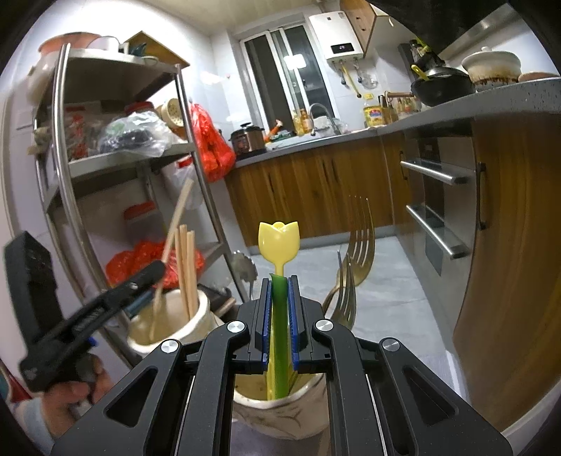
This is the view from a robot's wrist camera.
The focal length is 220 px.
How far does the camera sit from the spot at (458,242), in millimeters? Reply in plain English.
The spot at (458,242) sits 473mm from the camera.

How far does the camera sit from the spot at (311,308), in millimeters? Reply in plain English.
The spot at (311,308) sits 95mm from the camera.

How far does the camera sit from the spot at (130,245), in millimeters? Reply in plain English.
The spot at (130,245) sits 788mm from the camera.

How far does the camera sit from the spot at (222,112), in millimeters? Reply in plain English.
The spot at (222,112) sits 1733mm from the camera.

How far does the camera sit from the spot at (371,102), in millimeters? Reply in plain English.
The spot at (371,102) sits 1462mm from the camera.

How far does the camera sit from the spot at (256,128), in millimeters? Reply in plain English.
The spot at (256,128) sits 1604mm from the camera.

